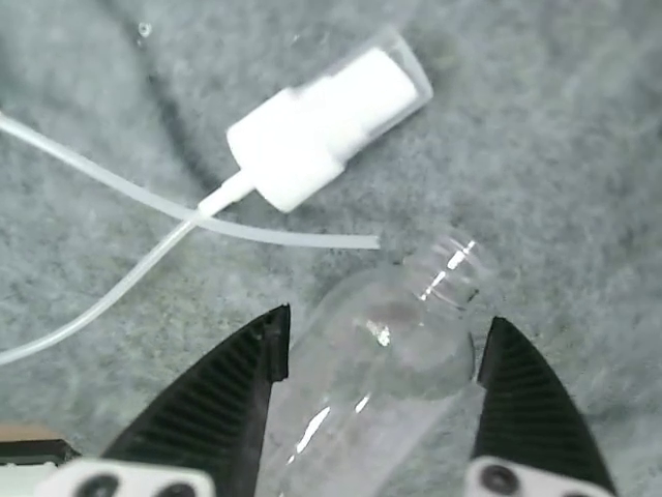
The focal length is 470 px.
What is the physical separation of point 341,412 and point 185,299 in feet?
0.21

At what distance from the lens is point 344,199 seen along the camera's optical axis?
0.405 feet

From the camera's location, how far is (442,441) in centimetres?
16.3

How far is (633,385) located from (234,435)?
12.8 centimetres

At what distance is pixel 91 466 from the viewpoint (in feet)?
0.24

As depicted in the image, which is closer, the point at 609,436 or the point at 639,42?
the point at 639,42

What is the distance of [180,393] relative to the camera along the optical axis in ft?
0.32

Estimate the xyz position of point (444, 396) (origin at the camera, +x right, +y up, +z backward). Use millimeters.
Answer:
(38, -48, -153)

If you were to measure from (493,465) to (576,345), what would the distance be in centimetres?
8.1

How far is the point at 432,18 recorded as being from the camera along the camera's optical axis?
0.10 m

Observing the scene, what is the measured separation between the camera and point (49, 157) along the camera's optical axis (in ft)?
0.40

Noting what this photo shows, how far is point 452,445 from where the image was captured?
16.4 cm

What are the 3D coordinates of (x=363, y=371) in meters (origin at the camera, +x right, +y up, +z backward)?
(0.012, -0.039, -0.149)

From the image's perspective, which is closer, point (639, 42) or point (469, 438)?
point (639, 42)

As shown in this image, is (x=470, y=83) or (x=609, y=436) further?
(x=609, y=436)

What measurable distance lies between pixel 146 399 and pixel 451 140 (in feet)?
0.42

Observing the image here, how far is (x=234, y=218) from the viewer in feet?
0.42

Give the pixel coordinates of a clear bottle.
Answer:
(383,351)
